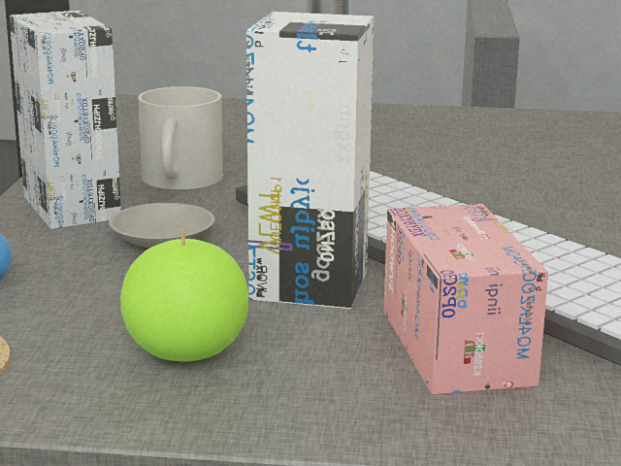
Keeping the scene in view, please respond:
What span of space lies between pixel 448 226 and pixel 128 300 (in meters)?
0.213

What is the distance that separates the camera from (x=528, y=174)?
3.692 feet

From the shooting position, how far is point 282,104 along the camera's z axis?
782mm

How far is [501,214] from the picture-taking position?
101.7cm

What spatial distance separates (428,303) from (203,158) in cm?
41.8

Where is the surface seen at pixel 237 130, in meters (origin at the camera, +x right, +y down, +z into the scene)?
(-0.080, -0.111, 1.261)

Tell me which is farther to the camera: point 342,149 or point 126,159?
point 126,159

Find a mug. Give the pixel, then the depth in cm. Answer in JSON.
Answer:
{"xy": [180, 137], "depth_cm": 105.4}

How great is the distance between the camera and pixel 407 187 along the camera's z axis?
1031 mm

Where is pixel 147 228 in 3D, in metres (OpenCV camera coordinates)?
(-0.135, -0.004, 0.963)

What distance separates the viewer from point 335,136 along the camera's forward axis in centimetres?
78.2

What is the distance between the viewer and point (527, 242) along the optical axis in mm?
906

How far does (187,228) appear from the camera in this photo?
0.963 m

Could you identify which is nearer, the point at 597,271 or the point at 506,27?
the point at 597,271

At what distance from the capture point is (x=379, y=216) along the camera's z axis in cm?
96.6

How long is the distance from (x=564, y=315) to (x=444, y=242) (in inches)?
4.39

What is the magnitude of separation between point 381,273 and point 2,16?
3.442 metres

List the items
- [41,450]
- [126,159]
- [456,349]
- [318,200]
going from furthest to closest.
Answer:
[126,159], [318,200], [456,349], [41,450]
